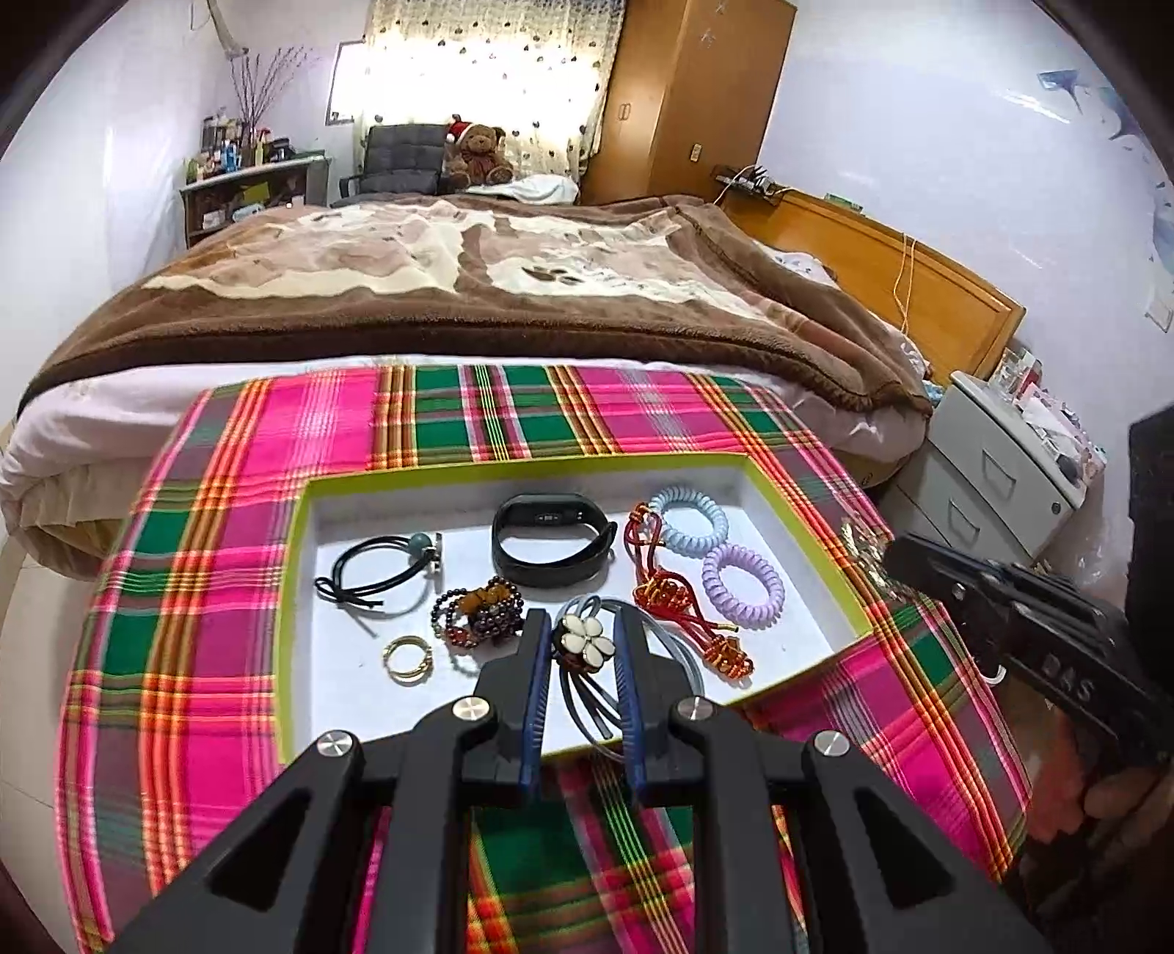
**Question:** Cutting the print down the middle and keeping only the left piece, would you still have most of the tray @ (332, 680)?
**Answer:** yes

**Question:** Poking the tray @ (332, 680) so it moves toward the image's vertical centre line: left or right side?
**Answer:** left

